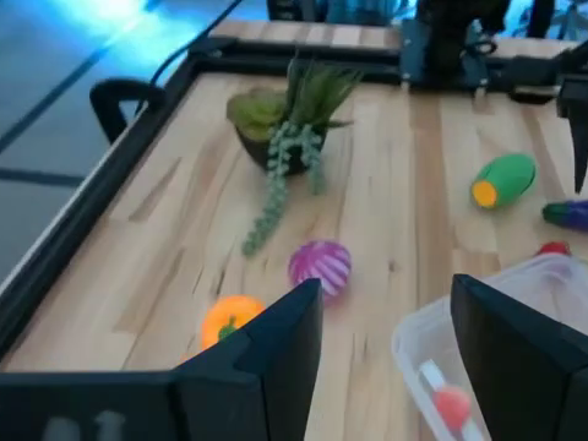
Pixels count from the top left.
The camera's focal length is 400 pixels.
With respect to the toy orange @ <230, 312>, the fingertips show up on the right side of the frame.
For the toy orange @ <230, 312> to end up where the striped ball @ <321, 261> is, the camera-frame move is 6.4 cm to the right, 3.4 cm up and 3.3 cm forward.
